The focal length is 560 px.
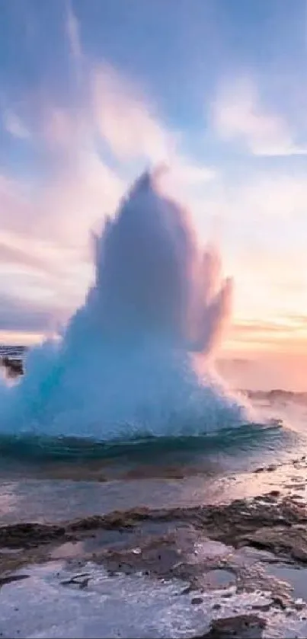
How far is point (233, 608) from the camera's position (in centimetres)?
530

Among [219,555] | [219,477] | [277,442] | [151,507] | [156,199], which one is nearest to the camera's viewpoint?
[219,555]

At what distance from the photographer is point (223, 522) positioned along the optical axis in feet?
26.5

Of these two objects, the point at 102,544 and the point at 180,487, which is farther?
the point at 180,487

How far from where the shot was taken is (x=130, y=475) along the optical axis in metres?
11.1

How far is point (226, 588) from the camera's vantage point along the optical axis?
19.0 feet

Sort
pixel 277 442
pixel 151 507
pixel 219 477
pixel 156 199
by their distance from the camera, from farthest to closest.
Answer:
1. pixel 156 199
2. pixel 277 442
3. pixel 219 477
4. pixel 151 507

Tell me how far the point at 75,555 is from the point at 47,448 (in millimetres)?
6984

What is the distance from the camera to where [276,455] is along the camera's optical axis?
13094mm

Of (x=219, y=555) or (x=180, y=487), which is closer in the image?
(x=219, y=555)

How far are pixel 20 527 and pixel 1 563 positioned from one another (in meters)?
1.27

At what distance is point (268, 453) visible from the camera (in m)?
13.3

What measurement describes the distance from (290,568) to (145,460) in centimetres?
630

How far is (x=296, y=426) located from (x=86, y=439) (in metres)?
6.77

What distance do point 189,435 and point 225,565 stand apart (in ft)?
29.0

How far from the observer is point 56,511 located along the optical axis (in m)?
8.54

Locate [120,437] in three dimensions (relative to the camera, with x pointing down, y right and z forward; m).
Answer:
(3.13, -0.87, 14.87)

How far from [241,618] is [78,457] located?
7.98 meters

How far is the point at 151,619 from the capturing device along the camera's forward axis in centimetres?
504

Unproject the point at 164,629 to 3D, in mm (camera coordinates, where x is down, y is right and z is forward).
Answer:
(2688, 99, 4867)

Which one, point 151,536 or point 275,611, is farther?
point 151,536

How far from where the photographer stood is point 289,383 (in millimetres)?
34406

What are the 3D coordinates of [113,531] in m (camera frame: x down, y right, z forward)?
(2.89, -0.55, 7.62)
